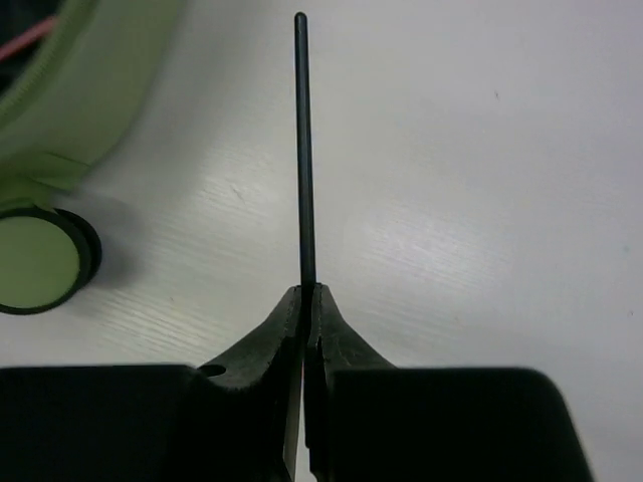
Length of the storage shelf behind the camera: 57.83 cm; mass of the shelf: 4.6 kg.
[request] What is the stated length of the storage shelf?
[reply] The stated length of the storage shelf is 57.83 cm.
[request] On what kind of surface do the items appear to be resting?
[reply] A plain, light-coloured flat surface
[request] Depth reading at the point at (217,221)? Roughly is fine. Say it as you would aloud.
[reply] two hundred fifty-four millimetres
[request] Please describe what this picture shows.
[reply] A dark gripper holds a thin black rod above a pale surface, with part of a light green object with a round, dark-rimmed piece visible at the left.
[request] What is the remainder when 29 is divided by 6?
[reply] The remainder is 5.
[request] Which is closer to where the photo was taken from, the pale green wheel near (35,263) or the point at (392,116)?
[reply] the pale green wheel near (35,263)
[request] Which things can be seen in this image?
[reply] Black gripper jaws, thin black rod, pale green object with a round part, light surface
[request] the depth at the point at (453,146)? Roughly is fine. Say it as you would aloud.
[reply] two hundred sixty-seven millimetres
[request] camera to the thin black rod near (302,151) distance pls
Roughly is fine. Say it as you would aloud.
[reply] two hundred fifty-seven millimetres
